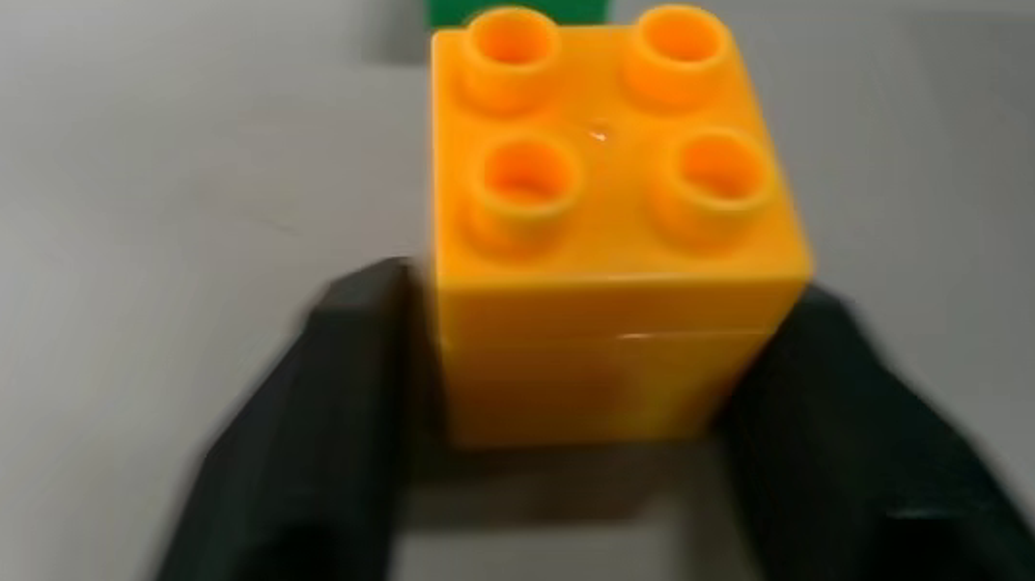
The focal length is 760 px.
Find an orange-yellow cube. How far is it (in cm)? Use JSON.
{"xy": [611, 222], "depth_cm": 6.9}
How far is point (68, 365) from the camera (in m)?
0.089
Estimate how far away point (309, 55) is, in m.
0.121
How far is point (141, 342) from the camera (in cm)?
9.1
